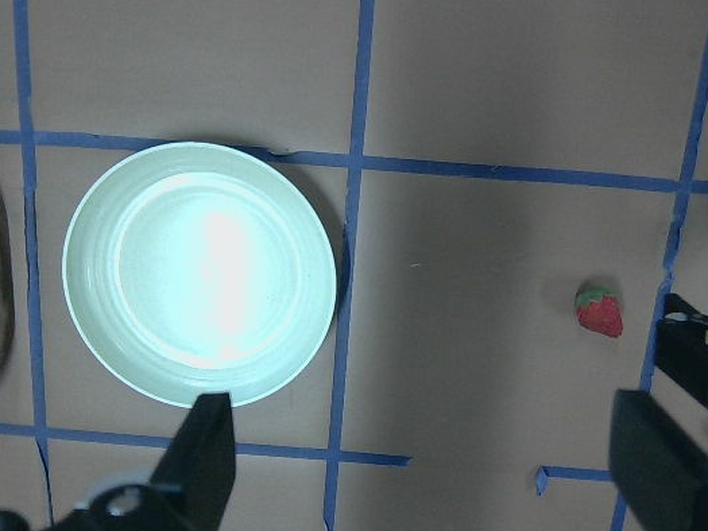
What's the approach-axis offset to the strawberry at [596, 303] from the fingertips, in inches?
Around 11.2 inches to go.
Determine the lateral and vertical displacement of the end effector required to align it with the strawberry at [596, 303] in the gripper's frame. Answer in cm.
It's 13.9 centimeters right and 5.3 centimeters down in the gripper's frame.
